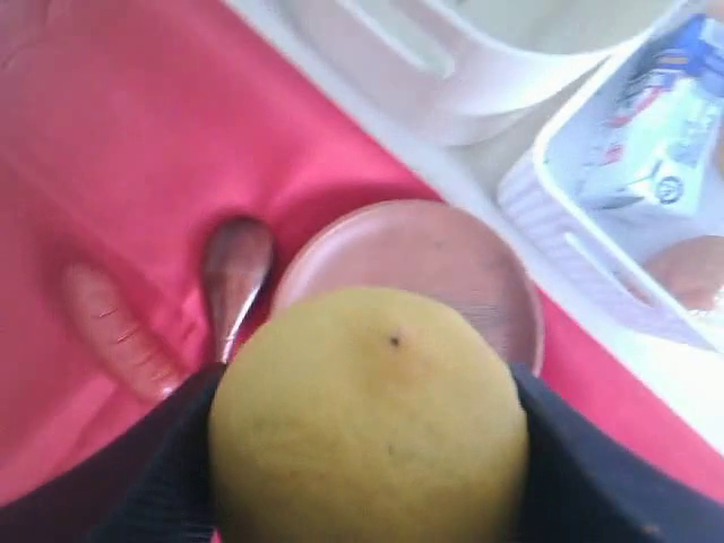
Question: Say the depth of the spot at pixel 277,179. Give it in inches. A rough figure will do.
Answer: 13

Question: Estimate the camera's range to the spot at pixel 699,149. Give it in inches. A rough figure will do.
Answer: 11

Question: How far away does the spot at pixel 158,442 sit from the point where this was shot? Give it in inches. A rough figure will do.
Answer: 3

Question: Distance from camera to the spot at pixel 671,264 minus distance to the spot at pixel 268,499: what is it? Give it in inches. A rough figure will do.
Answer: 9

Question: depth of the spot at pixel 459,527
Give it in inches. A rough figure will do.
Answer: 3

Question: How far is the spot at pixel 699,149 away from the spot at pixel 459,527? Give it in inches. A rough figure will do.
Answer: 11

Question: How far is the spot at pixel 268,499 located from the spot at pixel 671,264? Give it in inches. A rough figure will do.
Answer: 11

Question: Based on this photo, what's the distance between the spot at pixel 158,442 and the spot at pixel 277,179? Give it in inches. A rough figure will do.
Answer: 10

